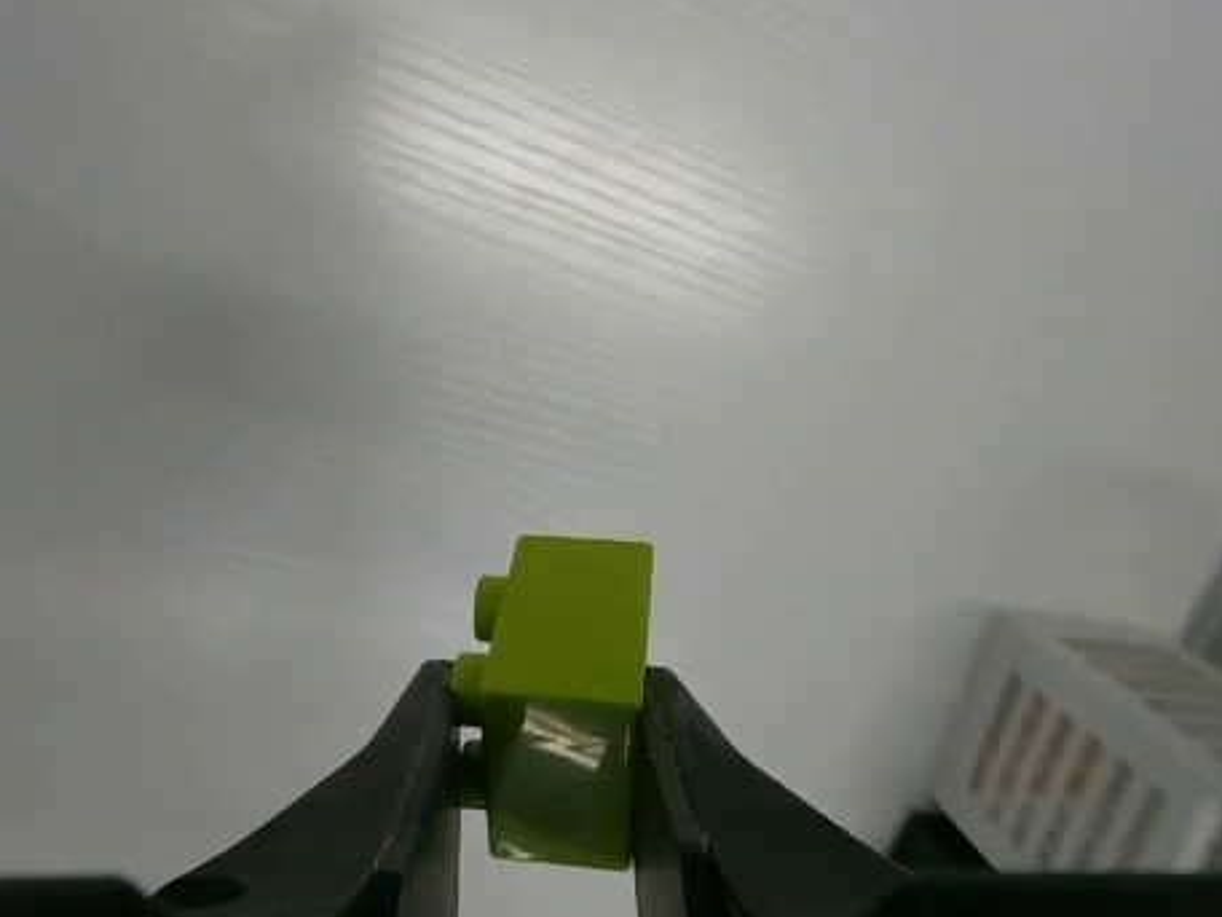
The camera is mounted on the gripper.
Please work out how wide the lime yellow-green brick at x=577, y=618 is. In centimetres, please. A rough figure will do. ~2 cm.
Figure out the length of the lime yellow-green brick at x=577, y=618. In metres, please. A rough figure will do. ~0.04 m.
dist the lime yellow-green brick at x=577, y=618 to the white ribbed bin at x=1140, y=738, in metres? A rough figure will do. ~0.23 m.
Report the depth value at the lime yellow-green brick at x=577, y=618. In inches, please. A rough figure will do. ~5 in.
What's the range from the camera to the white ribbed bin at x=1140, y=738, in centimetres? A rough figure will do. ~29 cm.
